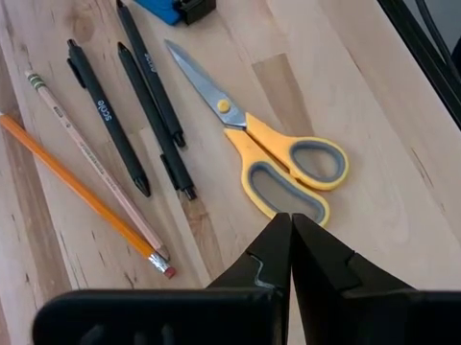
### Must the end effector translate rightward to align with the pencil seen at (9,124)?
No.

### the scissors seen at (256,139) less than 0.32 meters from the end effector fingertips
Yes.

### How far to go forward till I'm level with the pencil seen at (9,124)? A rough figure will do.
~13 centimeters.

